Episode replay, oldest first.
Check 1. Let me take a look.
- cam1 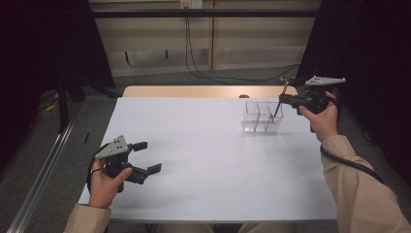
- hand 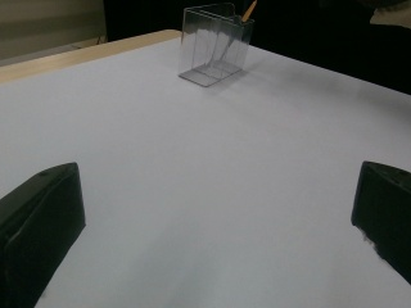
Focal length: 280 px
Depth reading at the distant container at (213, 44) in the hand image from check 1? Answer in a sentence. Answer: Looking through the camera, the distant container at (213, 44) in the hand image from check 1 is about 39.7 cm away.
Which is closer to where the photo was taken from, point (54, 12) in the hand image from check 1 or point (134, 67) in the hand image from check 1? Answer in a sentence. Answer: Of point (54, 12) in the hand image from check 1 and point (134, 67) in the hand image from check 1, nearest the camera position is point (134, 67) in the hand image from check 1.
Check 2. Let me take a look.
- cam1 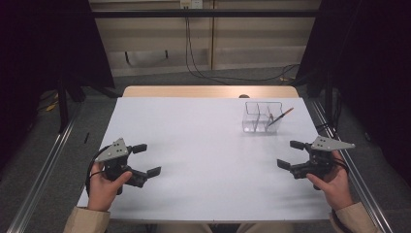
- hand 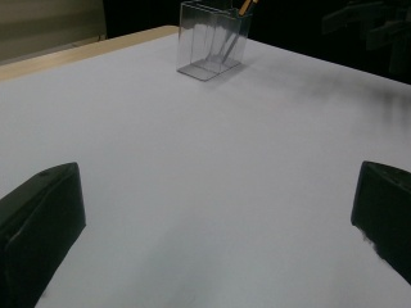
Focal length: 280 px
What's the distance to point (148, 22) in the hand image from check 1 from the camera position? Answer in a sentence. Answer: Seen from the camera, point (148, 22) in the hand image from check 1 lies at a depth of 118.9 cm.
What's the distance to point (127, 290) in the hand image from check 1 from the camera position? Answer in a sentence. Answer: The distance from the camera to point (127, 290) in the hand image from check 1 is 17.5 cm.
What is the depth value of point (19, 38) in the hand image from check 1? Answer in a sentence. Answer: The depth of point (19, 38) in the hand image from check 1 is 135.6 cm.
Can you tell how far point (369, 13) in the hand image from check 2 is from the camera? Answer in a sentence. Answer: Point (369, 13) in the hand image from check 2 appears at a camera distance of 40.2 cm.
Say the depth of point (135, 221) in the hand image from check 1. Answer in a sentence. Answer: The camera sees point (135, 221) in the hand image from check 1 at a depth of 21.8 cm.
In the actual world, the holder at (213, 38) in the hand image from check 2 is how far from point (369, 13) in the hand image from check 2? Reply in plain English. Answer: Straight-line distance, the holder at (213, 38) in the hand image from check 2 to point (369, 13) in the hand image from check 2: 22.1 cm.
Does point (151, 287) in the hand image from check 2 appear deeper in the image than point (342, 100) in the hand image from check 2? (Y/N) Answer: N
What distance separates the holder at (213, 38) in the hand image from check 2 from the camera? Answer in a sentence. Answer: The estimated depth of the holder at (213, 38) in the hand image from check 2 from the camera is 40.1 cm.
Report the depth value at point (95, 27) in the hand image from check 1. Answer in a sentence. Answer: Relative to the camera, point (95, 27) in the hand image from check 1 sits at a depth of 171.8 cm.
